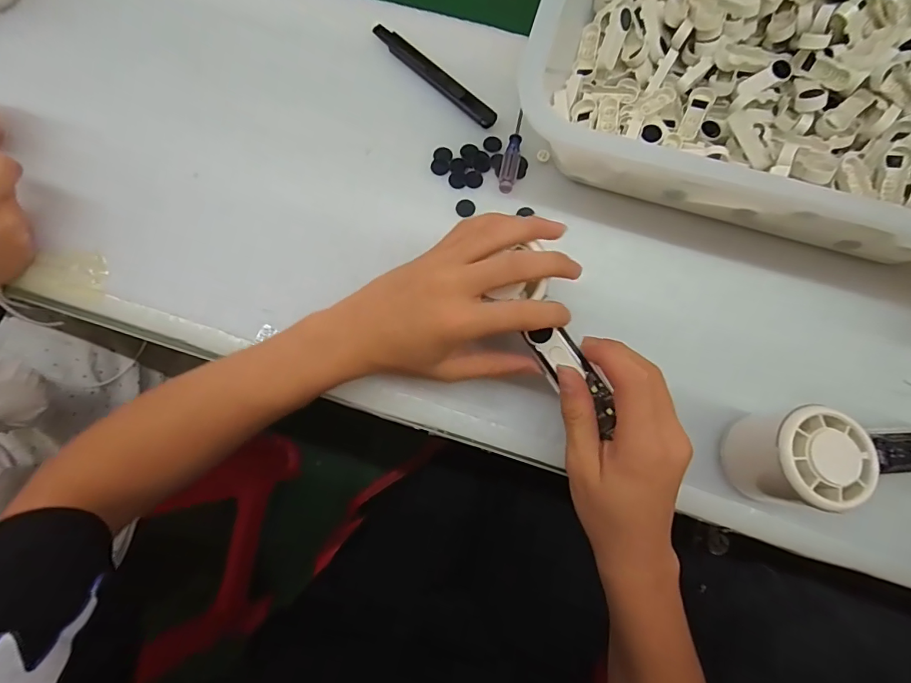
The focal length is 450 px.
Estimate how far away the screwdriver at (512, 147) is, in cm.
35.6
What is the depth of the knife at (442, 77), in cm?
37.4
